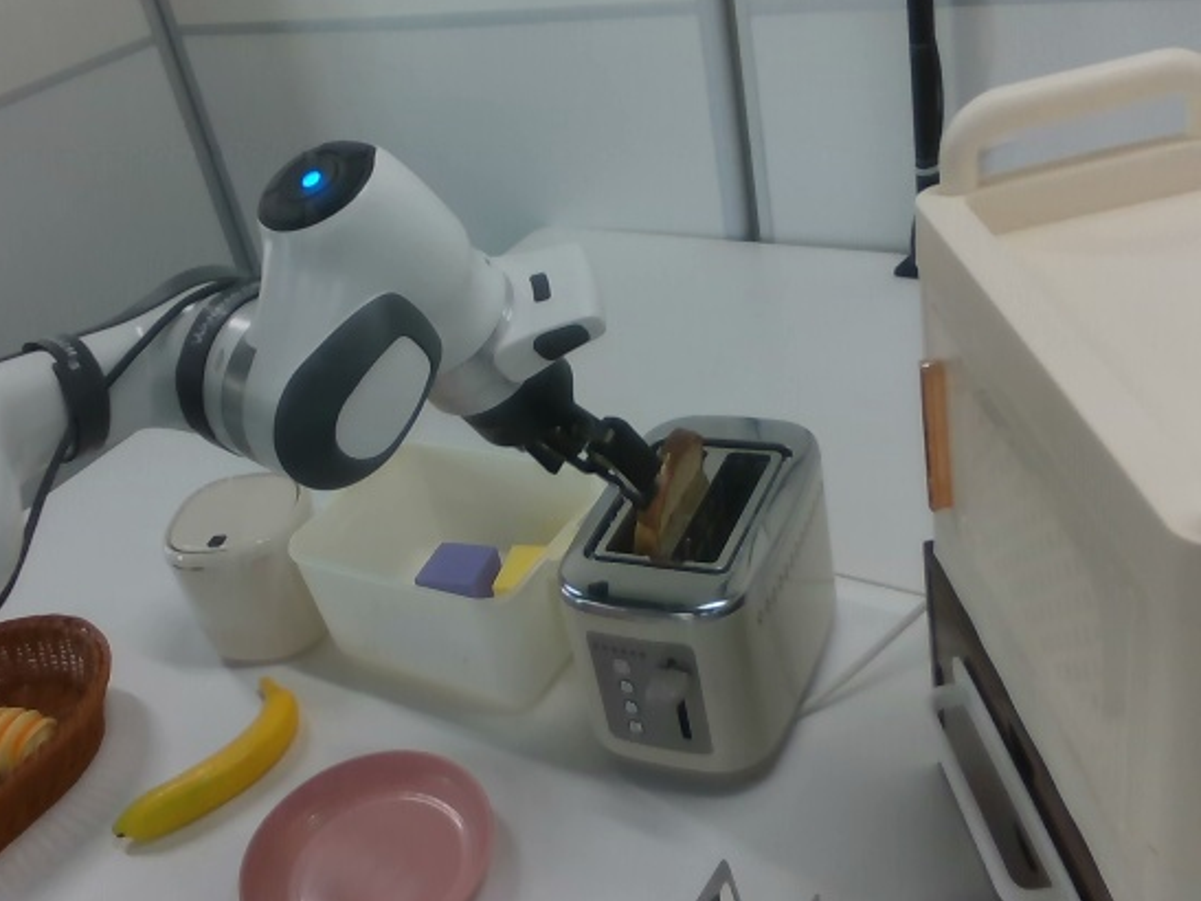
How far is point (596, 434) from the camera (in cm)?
84.6
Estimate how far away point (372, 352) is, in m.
0.689
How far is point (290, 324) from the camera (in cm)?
68.6
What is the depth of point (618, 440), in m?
0.842
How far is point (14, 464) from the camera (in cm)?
59.6
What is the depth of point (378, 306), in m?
0.697
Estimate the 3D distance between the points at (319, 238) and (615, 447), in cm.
25.6
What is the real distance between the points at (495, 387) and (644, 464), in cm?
13.8
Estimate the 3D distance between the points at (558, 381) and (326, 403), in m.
0.197
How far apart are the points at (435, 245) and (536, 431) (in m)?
0.169
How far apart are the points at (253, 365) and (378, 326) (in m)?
0.069
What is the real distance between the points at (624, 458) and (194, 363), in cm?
28.1
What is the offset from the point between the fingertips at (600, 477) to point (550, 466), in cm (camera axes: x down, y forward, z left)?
-0.8, 1.9, 3.6
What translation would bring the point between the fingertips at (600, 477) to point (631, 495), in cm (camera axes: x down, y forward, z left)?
1.2, -4.7, -1.7
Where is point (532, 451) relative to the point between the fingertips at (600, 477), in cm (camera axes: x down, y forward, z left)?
-1.9, -0.1, 4.9
